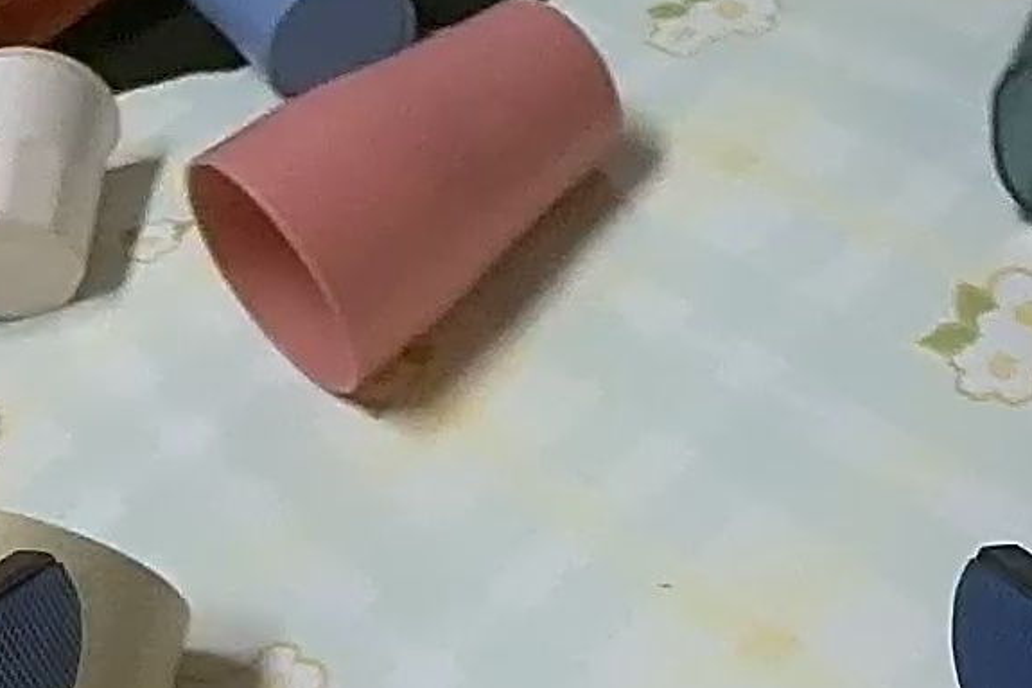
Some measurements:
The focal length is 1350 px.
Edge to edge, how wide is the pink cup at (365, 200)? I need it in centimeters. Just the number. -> 5.9
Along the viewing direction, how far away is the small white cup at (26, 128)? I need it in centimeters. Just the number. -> 38.4
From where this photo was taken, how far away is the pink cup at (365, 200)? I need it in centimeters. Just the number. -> 30.6
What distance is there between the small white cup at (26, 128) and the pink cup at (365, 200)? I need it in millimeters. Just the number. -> 140
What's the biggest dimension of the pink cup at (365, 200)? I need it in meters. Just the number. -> 0.115
